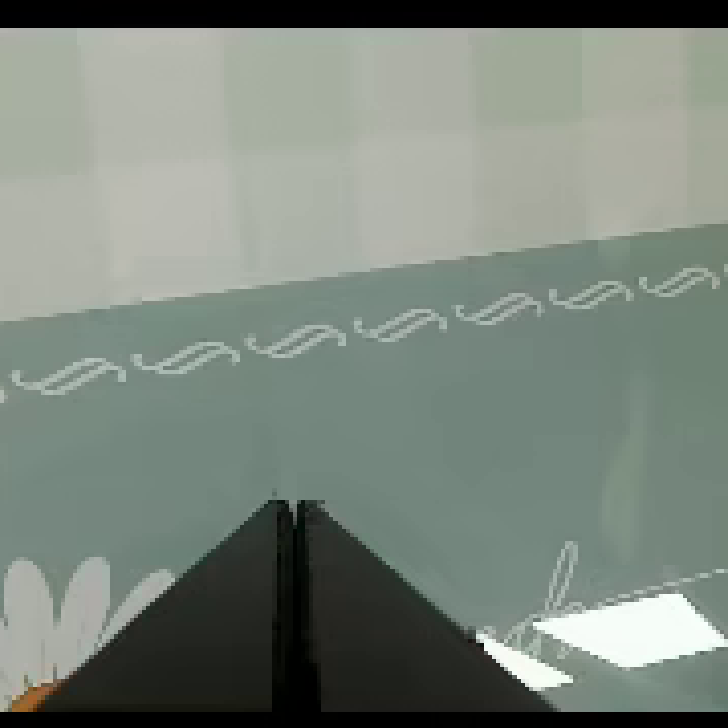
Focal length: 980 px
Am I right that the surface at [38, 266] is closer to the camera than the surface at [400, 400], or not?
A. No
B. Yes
B

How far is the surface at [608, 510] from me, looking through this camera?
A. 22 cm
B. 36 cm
B

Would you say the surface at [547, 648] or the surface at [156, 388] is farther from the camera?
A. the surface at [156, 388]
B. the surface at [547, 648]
B

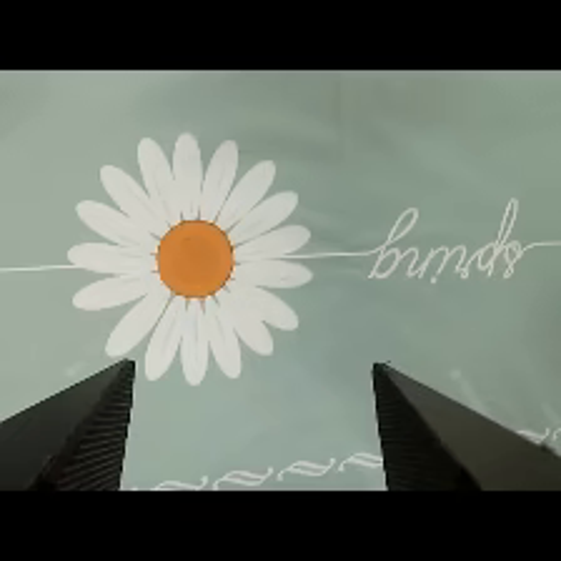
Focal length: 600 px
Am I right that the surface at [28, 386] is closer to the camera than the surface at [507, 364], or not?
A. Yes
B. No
A

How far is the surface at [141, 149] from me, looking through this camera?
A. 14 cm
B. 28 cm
B

